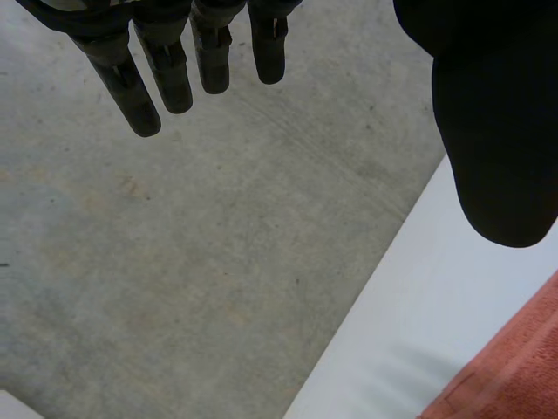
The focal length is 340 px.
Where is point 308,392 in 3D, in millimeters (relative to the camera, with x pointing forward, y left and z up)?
(507, -42, -268)

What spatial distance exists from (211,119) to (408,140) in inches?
14.47

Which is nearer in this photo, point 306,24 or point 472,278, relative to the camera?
point 472,278

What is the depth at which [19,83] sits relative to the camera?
0.537 m

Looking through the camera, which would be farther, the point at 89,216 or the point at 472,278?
the point at 89,216

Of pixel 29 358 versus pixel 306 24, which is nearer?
pixel 29 358

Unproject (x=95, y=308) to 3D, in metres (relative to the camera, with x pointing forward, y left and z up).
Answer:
(0.505, 0.274, -0.143)

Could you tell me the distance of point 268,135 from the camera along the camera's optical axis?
598 mm

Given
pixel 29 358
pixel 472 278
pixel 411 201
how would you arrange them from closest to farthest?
pixel 472 278 → pixel 29 358 → pixel 411 201

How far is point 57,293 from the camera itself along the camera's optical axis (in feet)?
1.639

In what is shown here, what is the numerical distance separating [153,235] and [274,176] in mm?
219

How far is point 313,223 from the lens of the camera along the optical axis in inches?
23.11

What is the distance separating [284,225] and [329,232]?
0.079 meters

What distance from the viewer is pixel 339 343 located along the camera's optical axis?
20.56 inches

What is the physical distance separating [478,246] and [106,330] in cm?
51.0

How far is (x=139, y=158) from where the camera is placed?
21.71 inches

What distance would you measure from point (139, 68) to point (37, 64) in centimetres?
15.5

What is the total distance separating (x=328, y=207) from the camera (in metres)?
0.597

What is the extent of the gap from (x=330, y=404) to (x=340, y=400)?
0.069ft

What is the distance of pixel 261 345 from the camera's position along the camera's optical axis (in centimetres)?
53.9

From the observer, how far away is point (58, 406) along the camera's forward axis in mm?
478

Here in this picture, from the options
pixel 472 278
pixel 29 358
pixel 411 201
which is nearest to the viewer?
pixel 472 278

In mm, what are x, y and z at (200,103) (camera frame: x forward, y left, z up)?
(585, 137, 187)
